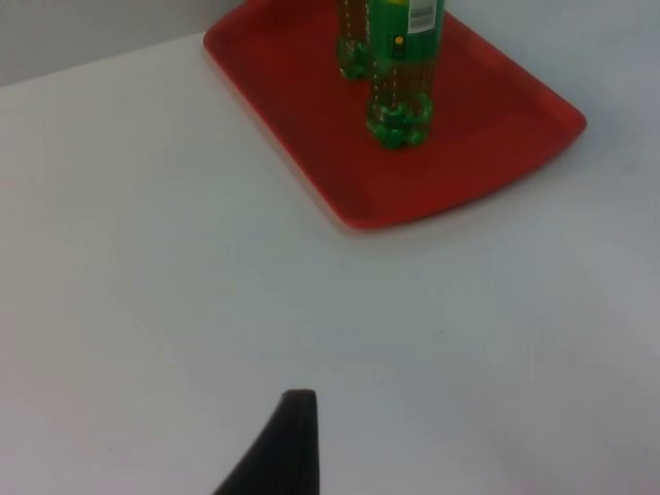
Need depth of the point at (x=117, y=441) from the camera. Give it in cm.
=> Estimated at 41.8 centimetres.
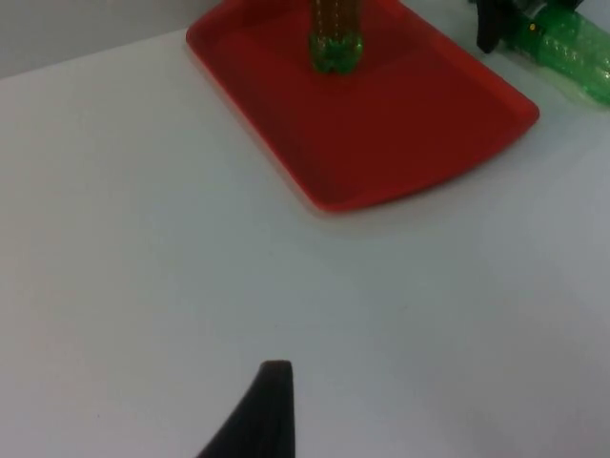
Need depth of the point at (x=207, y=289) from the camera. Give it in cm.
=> Estimated at 47.9 centimetres.
